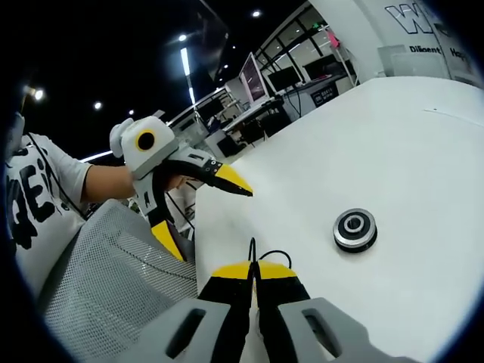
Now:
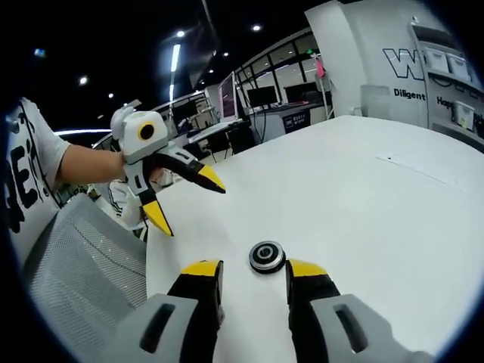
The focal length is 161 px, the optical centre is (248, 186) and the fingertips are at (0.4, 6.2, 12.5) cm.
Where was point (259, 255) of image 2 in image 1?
[346, 228]
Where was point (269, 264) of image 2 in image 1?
[360, 238]
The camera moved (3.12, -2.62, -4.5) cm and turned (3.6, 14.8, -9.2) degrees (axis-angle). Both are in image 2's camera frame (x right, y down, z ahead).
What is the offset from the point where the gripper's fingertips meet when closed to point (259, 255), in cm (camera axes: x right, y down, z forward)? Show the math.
In image 1: (346, 228)
Lens distortion: too large to triangulate
Depth by eye ≈ 17.7 cm
Right of the camera ≈ 1.2 cm
Down from the camera ≈ 8.2 cm
From the fingertips = (right, down, depth) - fingertips = (1.2, 8.2, 17.7) - (0.4, 6.2, 12.5) = (0.8, 2.0, 5.2) cm
If I closed now, would that point be between the fingertips? no
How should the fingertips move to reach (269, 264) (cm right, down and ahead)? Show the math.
In image 1: (360, 238)
Lens distortion: too large to triangulate
Depth by eye ≈ 16.6 cm
Right of the camera ≈ 2.3 cm
Down from the camera ≈ 8.9 cm
From the fingertips = (right, down, depth) - fingertips = (2.3, 8.9, 16.6) - (0.4, 6.2, 12.5) = (1.9, 2.7, 4.1) cm
If I closed now, would that point be between the fingertips? no
